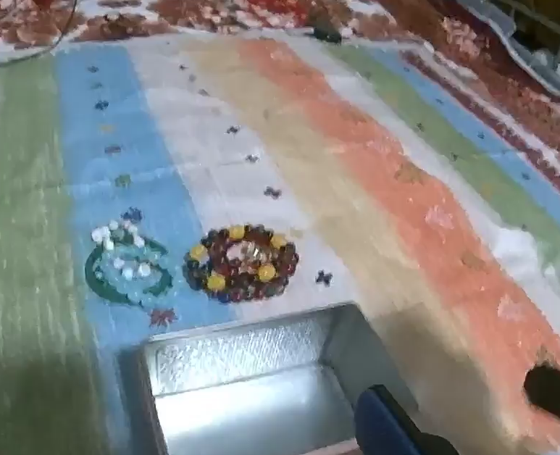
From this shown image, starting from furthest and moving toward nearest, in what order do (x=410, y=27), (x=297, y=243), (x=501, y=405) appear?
1. (x=410, y=27)
2. (x=297, y=243)
3. (x=501, y=405)

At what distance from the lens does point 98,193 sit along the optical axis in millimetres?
411

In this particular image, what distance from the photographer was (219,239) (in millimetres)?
382

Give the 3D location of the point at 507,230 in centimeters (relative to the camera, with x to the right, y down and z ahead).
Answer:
(29.1, -0.3, 51.3)

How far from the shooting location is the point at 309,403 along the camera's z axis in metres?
0.289

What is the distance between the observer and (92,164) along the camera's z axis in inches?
17.41

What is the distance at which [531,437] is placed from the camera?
0.290m

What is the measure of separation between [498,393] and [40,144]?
0.530 meters

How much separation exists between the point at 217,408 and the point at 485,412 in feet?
0.689

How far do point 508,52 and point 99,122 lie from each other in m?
1.139

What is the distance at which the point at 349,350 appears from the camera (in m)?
0.287

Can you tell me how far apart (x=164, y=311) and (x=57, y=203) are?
0.167m

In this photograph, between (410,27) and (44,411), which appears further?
(410,27)

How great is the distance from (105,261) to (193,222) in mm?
91

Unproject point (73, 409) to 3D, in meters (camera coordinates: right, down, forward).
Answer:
(-0.128, 0.117, 0.245)

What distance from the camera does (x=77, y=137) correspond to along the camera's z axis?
47.8 cm

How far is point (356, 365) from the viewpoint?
282 mm

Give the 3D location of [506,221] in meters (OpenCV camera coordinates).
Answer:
(0.297, -0.014, 0.526)

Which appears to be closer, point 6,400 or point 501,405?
point 6,400

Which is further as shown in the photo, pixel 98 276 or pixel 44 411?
pixel 98 276

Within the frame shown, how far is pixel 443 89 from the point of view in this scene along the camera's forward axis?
84.4 cm

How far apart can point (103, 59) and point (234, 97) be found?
236mm

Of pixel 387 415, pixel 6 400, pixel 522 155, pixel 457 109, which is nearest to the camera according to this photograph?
pixel 387 415
